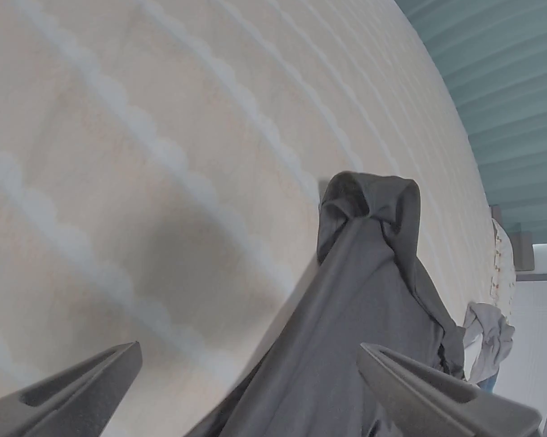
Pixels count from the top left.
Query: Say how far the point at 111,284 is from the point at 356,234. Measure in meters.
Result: They're about 0.186m apart.
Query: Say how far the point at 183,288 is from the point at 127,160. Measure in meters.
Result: They're about 0.082m apart.
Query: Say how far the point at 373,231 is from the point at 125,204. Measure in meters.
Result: They're about 0.219m apart.
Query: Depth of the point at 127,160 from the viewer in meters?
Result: Somewhere near 0.117m.
